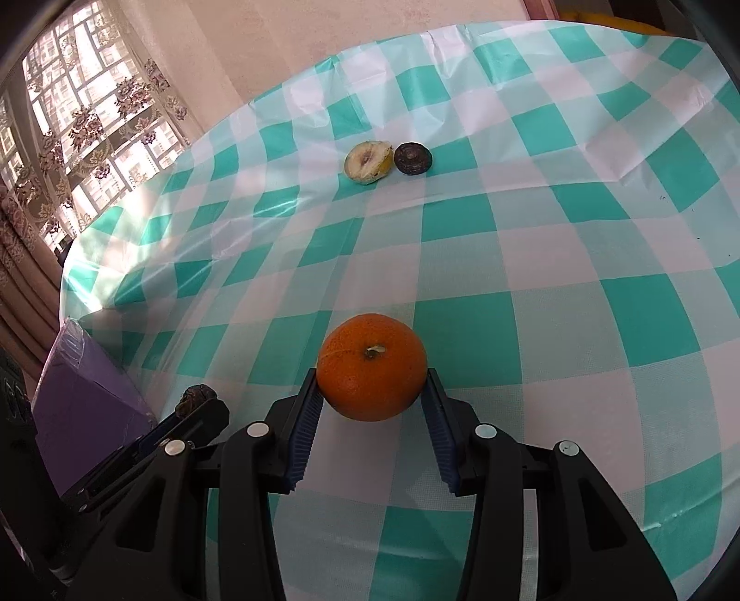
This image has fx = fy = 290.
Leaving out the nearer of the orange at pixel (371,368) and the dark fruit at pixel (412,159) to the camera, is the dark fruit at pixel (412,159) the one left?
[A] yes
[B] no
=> A
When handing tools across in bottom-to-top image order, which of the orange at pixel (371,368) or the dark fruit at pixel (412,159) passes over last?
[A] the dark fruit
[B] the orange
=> A
